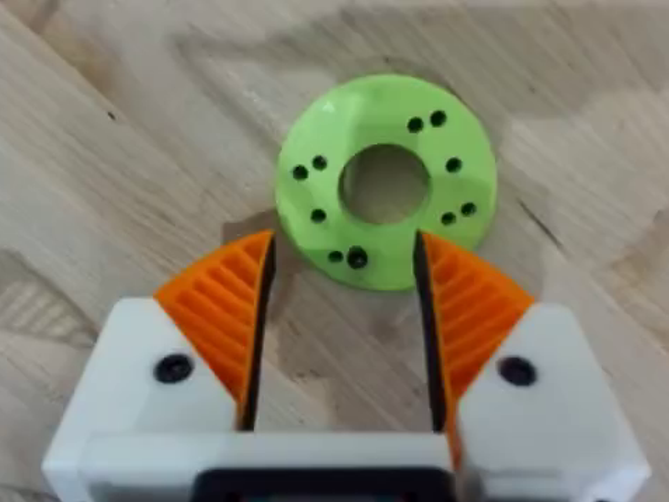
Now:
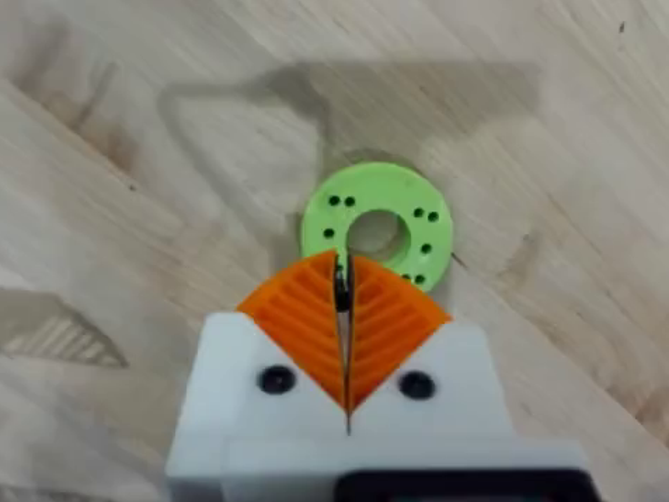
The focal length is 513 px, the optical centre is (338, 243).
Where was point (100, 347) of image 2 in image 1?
[71, 321]
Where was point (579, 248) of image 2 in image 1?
out of view
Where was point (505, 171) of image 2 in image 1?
[640, 114]
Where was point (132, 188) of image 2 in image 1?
[112, 116]
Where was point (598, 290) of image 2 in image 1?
out of view
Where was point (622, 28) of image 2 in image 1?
out of view
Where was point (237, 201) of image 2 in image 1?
[250, 140]
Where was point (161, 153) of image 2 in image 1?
[150, 68]
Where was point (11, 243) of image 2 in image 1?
out of view
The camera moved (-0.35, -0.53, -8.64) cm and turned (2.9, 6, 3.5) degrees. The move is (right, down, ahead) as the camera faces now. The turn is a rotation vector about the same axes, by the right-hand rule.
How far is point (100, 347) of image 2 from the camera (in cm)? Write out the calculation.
Same point in image 1: (71, 321)
Lens distortion: small
With the camera's turn undone = (71, 321) rotated by (-2.9, -6, -3.5) degrees = (2, 373)
Disparity in x = 2 - 100 = -98 px
Pixels from centre = 2 - 338 = -336 px
Depth = (focal length * move right - pixels from centre * move ahead) / disparity = (513 * (-0.35) - (-336) * (-8.64)) / (-98) = (-179.55 - 2903.04) / (-98) = -3082.59 / (-98) = 31.5 cm
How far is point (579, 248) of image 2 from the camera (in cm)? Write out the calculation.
Same point in image 1: out of view, so can't triangulate
Estimated depth ~ 32.7 cm
